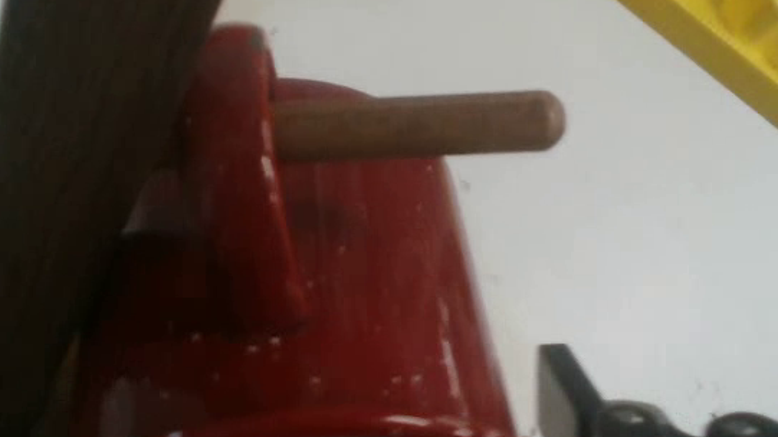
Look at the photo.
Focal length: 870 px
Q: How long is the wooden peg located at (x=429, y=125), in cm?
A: 4.3 cm
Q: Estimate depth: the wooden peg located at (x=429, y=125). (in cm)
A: 13.0 cm
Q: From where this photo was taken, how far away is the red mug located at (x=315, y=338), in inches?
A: 5.1 in
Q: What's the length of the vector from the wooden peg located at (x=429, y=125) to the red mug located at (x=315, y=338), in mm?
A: 36 mm
